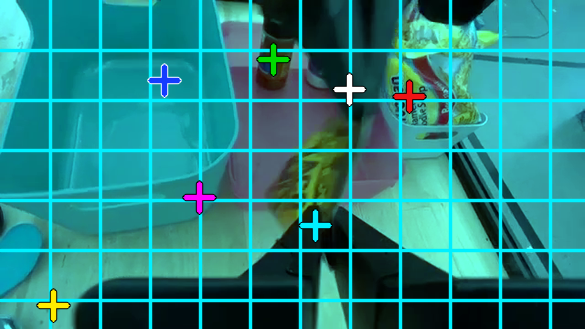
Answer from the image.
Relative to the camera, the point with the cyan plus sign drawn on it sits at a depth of 8.6 cm.
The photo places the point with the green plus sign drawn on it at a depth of 38.7 cm.
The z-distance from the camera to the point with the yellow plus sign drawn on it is 24.7 cm.
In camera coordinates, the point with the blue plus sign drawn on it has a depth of 39.7 cm.
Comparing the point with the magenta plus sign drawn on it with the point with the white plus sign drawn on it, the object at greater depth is the point with the magenta plus sign drawn on it.
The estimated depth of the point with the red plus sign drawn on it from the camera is 31.1 cm.
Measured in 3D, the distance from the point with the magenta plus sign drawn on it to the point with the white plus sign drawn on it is 18.5 cm.
